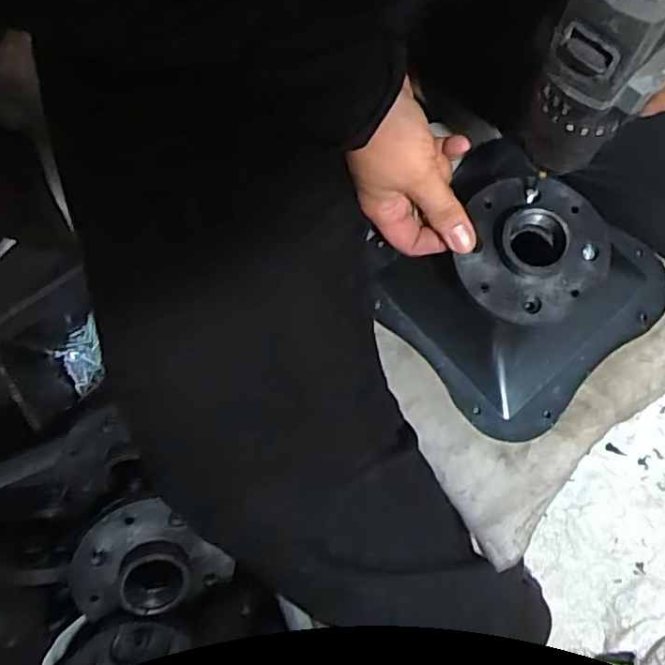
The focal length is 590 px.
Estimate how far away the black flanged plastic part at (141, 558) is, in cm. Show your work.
Edge pixels: (70, 564), (234, 563)
Real size: about 10.4 cm
Apparent size = sqrt((234 - 70)^2 + (564 - 563)^2) = 164 px
Distance = focal length * real size / apparent size = 590 * 10.4 / 164 = 37.4 cm
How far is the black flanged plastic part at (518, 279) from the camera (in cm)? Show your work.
Edge pixels: (372, 237), (557, 421)
Real size: about 17.3 cm
Apparent size = sqrt((557 - 372)^2 + (421 - 237)^2) = 261 px
Distance = focal length * real size / apparent size = 590 * 17.3 / 261 = 39.1 cm
